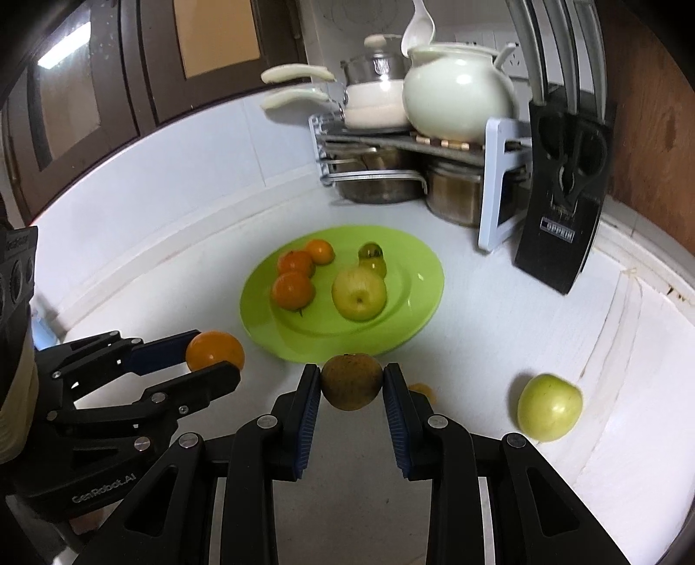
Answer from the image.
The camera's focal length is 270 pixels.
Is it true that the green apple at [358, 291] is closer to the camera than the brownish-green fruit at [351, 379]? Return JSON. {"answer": "no"}
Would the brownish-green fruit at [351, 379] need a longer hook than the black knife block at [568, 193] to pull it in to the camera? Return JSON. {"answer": "no"}
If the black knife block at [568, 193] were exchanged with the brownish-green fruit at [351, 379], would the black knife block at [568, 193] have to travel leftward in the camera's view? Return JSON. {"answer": "yes"}
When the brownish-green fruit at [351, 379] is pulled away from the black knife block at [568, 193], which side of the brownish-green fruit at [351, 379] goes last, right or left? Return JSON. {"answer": "right"}
